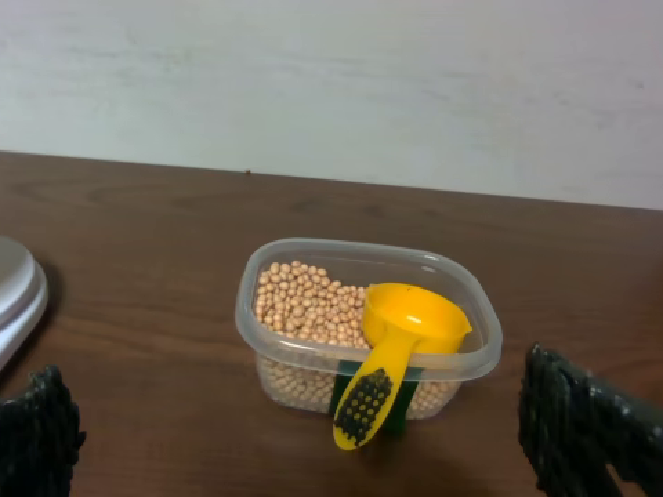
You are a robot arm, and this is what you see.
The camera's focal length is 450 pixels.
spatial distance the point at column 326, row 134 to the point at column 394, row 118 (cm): 8.8
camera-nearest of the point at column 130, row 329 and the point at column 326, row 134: point at column 130, row 329
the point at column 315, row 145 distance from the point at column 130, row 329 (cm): 35.6
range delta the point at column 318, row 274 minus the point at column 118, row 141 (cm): -24.3
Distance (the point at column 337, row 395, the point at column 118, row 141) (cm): 47.8
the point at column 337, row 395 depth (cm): 26.8
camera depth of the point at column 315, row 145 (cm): 59.4
